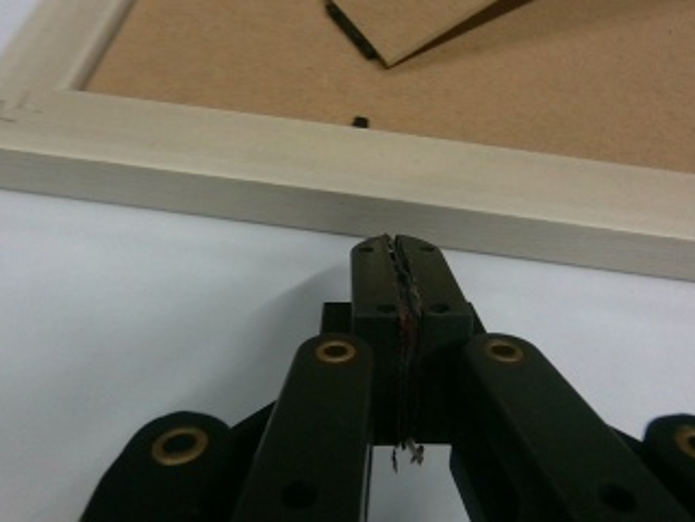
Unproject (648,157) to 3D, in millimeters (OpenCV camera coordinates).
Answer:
(122, -42, 191)

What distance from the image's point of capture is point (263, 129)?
0.169 m

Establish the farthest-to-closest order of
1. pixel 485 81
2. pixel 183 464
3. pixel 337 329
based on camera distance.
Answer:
1. pixel 485 81
2. pixel 337 329
3. pixel 183 464

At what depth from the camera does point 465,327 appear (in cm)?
7.9

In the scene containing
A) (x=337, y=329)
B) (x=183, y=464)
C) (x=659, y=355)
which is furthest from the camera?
(x=659, y=355)

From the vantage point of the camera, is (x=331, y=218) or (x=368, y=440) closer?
(x=368, y=440)

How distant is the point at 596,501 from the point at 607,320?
5.27 inches

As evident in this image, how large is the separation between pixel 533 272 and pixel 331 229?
0.075 metres

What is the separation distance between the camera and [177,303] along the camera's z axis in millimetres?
159

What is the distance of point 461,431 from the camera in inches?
3.04

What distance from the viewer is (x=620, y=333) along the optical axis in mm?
161

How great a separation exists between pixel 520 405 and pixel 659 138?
18.6 centimetres

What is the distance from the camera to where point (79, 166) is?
16.3 cm

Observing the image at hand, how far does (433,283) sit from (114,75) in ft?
0.578

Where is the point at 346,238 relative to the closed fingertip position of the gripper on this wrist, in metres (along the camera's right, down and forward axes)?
(-0.010, -0.016, 0.062)

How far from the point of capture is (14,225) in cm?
17.1

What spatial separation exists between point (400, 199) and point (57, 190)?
12.7 centimetres

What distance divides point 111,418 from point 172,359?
0.024 m

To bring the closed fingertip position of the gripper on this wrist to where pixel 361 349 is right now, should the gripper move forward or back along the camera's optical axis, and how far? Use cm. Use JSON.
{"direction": "back", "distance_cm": 3.9}

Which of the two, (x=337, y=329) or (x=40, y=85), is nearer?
(x=337, y=329)

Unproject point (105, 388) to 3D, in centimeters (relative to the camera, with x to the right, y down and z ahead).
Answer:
(-7.5, 3.9, 14.4)

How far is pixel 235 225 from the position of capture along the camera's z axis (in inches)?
6.95

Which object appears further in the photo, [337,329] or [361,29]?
[361,29]

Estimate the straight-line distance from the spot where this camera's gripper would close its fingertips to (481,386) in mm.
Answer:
48

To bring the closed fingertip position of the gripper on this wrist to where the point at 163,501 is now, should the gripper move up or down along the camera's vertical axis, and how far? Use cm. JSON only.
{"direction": "down", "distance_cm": 1.8}

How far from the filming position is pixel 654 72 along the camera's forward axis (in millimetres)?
214

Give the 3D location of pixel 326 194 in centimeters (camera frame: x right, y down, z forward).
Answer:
(-0.7, -2.2, 15.9)
